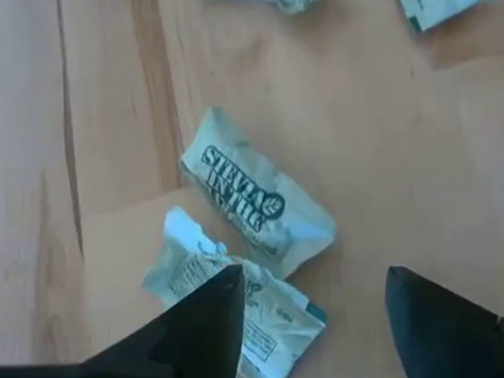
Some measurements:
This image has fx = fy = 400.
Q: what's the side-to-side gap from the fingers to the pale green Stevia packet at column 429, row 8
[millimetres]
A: right: 37 mm
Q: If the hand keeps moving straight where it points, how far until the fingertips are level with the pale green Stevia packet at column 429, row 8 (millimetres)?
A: 46 mm
